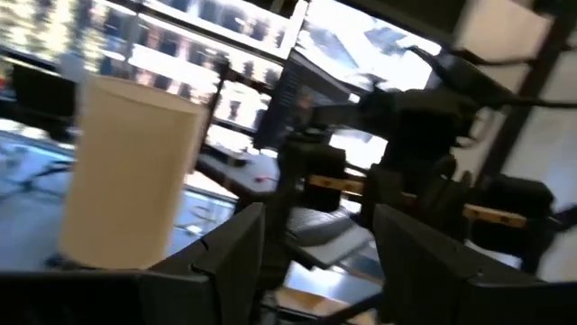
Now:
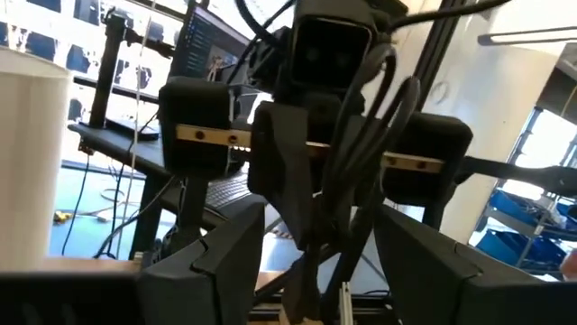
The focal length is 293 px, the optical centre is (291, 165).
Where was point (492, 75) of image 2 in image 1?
out of view
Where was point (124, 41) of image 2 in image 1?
[227, 81]
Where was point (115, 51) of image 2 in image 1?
[219, 89]
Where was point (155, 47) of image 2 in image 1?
[254, 86]
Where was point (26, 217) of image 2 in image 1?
[162, 217]
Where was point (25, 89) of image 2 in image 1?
[178, 122]
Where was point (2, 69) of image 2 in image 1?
[167, 109]
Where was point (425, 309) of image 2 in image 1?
on the gripper
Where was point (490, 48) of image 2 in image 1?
out of view
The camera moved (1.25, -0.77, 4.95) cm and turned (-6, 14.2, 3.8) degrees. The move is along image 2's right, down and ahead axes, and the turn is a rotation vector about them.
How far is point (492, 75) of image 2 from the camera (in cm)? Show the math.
Match in image 1: out of view, so can't triangulate
Estimated depth ≈ 278.0 cm
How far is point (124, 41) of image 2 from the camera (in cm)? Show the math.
Match in image 1: (227, 81)
Lens distortion: small
Without the rotation = (227, 81) rotated by (6, -14.2, -3.8) degrees = (133, 44)
Disparity in x = 133 - 124 = 9 px, too small to triangulate
Estimated depth ≈ 103.2 cm
